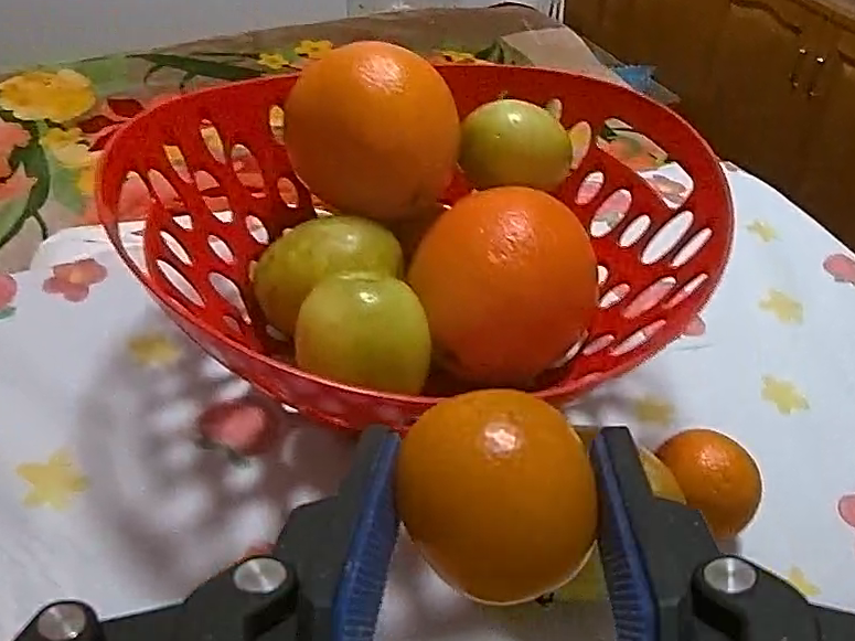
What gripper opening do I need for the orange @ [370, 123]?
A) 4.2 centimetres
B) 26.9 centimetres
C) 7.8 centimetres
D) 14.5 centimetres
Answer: C
